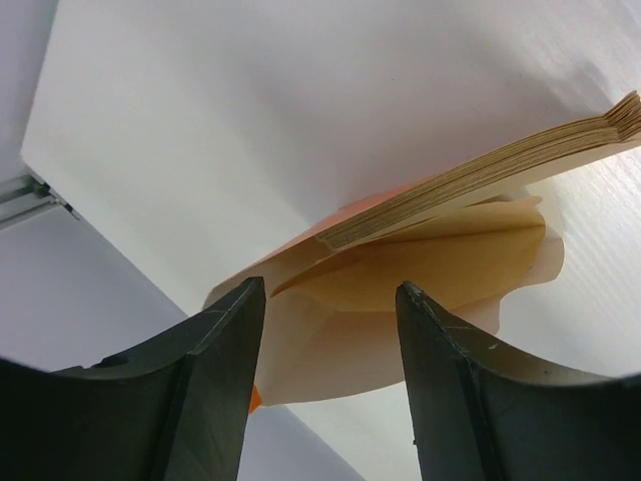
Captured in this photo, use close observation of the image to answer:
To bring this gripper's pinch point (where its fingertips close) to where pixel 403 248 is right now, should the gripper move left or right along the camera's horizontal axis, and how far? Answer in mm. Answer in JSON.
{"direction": "right", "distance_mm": 42}

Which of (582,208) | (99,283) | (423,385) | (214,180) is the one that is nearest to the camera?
(423,385)

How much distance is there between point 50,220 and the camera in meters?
0.408

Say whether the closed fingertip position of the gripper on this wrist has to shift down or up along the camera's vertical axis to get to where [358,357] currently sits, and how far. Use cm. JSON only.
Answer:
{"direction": "down", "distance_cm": 3.0}

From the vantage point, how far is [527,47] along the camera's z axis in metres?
0.182

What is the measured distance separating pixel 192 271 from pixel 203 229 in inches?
1.91

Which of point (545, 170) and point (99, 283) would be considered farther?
point (99, 283)

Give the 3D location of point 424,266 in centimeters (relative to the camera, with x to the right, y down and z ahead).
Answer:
(5.1, 1.3, 20.3)

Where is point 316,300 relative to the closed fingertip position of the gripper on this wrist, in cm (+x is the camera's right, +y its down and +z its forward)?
(-0.5, 0.6, 2.0)

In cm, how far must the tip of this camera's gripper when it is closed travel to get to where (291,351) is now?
3.5

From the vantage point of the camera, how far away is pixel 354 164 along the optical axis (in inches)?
9.49

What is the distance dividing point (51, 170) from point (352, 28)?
297 millimetres

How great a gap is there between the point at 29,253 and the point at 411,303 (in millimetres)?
409

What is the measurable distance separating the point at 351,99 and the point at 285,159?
59mm

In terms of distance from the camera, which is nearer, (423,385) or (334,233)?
(423,385)

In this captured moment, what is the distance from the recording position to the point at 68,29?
0.268 metres

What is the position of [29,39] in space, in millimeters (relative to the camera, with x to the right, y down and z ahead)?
(-212, -144, 278)

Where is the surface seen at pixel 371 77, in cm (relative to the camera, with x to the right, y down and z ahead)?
(2.5, -8.9, 21.4)

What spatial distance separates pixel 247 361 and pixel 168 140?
0.214 metres

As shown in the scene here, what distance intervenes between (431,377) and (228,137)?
21.6 cm

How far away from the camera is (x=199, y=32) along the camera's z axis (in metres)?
0.236

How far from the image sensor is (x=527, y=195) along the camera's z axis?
0.696 ft

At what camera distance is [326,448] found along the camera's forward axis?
40.0 cm

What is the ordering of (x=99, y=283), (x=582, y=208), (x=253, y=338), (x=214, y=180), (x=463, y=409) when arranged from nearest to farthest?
(x=463, y=409) → (x=253, y=338) → (x=582, y=208) → (x=214, y=180) → (x=99, y=283)

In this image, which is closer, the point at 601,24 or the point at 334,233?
the point at 334,233

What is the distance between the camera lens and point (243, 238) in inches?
11.88

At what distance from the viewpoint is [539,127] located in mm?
196
